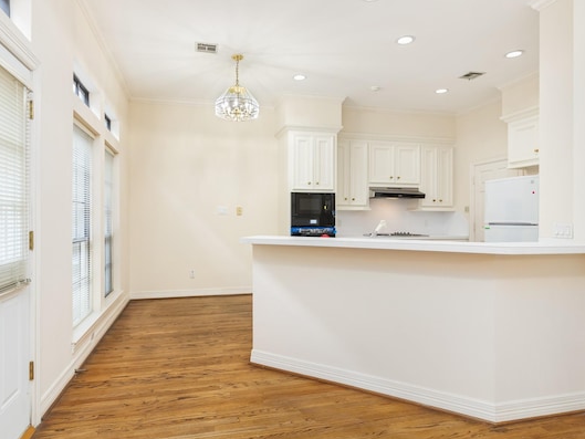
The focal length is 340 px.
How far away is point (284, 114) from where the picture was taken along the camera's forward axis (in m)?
4.98

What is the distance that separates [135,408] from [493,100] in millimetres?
5845

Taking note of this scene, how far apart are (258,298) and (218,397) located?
0.81 m

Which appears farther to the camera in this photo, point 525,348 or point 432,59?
point 432,59

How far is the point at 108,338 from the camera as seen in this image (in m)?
3.38

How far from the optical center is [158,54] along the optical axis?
12.0 ft

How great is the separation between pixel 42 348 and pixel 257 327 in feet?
4.90

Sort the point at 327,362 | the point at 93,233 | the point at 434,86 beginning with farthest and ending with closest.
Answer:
the point at 434,86
the point at 93,233
the point at 327,362

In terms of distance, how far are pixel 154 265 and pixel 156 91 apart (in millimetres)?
2543

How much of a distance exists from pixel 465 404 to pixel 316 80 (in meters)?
3.81

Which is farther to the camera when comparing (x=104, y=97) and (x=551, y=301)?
(x=104, y=97)

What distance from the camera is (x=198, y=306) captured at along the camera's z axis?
15.3 feet

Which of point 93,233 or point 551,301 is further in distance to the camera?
point 93,233

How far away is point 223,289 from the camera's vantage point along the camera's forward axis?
5335mm

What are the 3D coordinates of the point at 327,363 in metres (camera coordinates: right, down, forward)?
(0.26, 1.07, 2.59)

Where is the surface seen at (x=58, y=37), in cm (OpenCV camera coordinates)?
(-158, -123, 222)

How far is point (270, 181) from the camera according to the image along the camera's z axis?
5519 millimetres

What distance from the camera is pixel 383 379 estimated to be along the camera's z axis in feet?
7.89

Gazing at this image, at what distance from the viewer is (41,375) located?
197 cm

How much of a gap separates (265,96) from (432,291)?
3.82m

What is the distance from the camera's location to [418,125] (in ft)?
19.3

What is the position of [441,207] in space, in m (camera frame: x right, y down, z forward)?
(2.49, -0.21, 5.91)

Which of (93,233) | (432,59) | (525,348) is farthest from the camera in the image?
(432,59)
